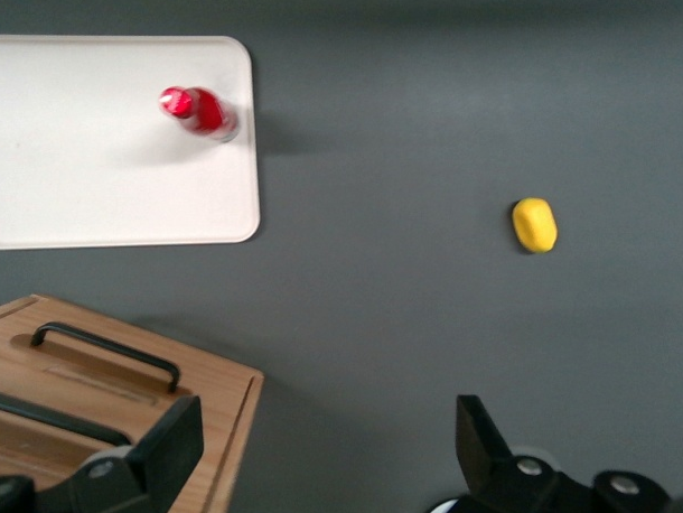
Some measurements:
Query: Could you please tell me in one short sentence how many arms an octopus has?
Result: An octopus has eight arms.
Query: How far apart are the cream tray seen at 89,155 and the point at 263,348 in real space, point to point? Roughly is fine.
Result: 0.35m
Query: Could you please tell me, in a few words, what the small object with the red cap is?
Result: A small bottle
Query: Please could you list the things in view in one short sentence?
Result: There is a white tray, a small red-capped bottle, a yellow lemon-like object, a wooden box with black handles, and black gripper parts on a grey surface.
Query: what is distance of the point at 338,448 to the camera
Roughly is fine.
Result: 0.68m
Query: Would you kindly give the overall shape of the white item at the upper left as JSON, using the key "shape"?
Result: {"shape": "rounded rectangle"}
